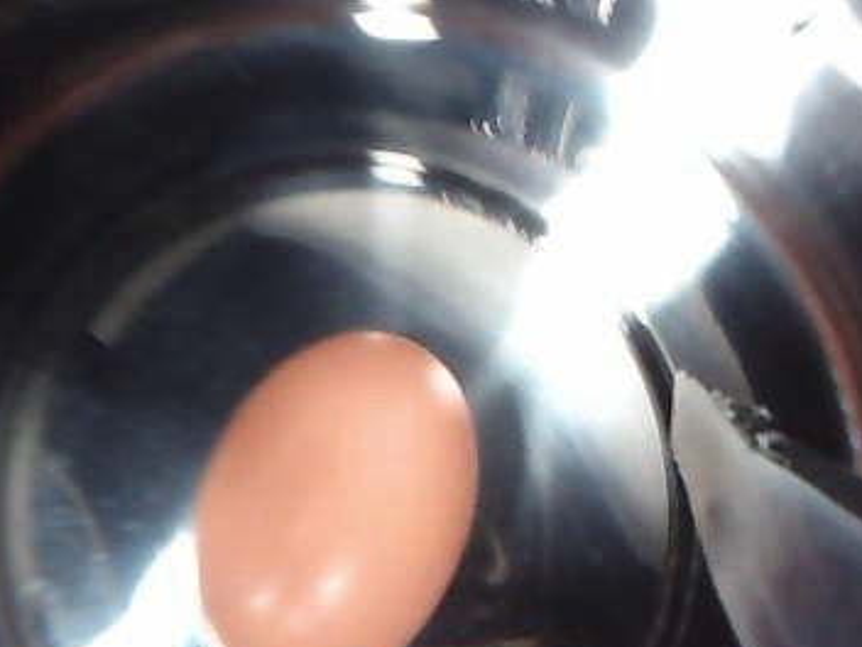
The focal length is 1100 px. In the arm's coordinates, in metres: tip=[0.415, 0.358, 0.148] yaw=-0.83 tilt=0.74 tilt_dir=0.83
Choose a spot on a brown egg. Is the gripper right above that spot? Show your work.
Brown egg: at (334, 501)
Where the gripper would land: (325, 466)
Error right in the image ≈ 0.002 m
Error up in the image ≈ -0.006 m
Image right, in the arm's axes = (cos(yaw), sin(yaw)) = (cos(-0.83), sin(-0.83)) = (0.675, -0.738)
Image up, in the arm's axes = (-sin(yaw), cos(yaw)) = (0.738, 0.675)
Move = error right × image right + error up × image up = 0.002 × (0.675, -0.738) + (-0.006) × (0.738, 0.675) = (-0.003, -0.006) m
Target = tip + move = (0.415, 0.358) + (-0.003, -0.006) = (0.412, 0.352) m
Length of the move = √((-0.003)² + (-0.006)²) = 0.007 m
Lined up (within 0.02 m)? 0.007 < 0.02, so yes
